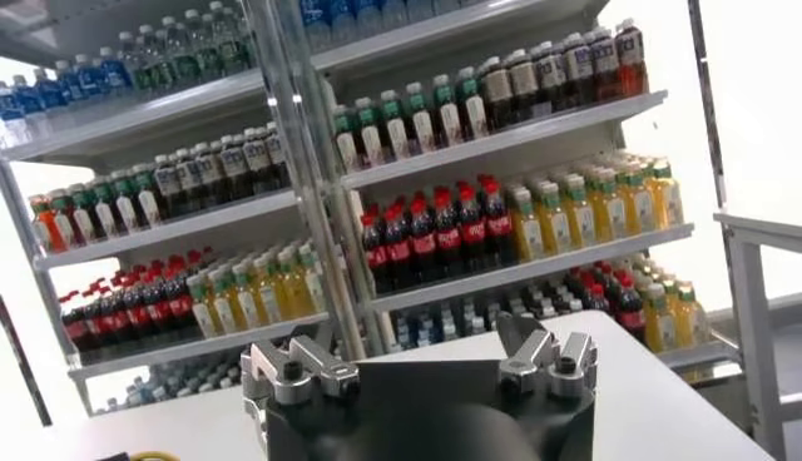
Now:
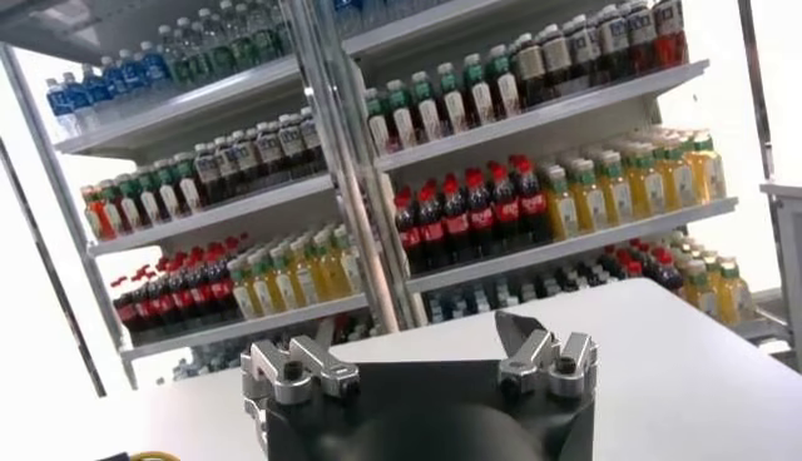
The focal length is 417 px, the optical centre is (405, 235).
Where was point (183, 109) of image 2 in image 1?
[143, 119]
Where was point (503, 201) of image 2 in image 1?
[469, 221]
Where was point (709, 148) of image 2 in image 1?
[668, 175]
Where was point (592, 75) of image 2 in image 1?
[557, 101]
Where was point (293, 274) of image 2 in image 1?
[256, 292]
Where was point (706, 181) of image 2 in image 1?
[664, 206]
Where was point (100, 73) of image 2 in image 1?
[55, 77]
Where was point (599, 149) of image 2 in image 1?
[564, 172]
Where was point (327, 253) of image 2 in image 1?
[292, 271]
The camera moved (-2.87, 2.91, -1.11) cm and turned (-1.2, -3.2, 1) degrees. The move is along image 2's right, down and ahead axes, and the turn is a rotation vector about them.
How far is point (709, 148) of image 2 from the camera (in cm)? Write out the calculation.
Same point in image 1: (668, 175)
Lens distortion: small
Without the rotation = (668, 175) rotated by (1.2, 3.2, -1) degrees = (702, 159)
Disparity in y = 159 - 148 = 11 px
Pixels from centre = 159 - 235 = -76 px
Depth = (focal length · move down - pixels from centre · move ahead) / disparity = (417 · 2.91 - (-76) · (-1.11)) / 11 = (1213.47 - 84.36) / 11 = 1129.11 / 11 = 102.6 cm
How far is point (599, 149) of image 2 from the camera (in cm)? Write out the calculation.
Same point in image 1: (564, 172)
Lens distortion: small
Without the rotation = (564, 172) rotated by (1.2, 3.2, -1) degrees = (591, 158)
Disparity in y = 158 - 149 = 9 px, too small to triangulate
Estimated depth ≈ 121.8 cm
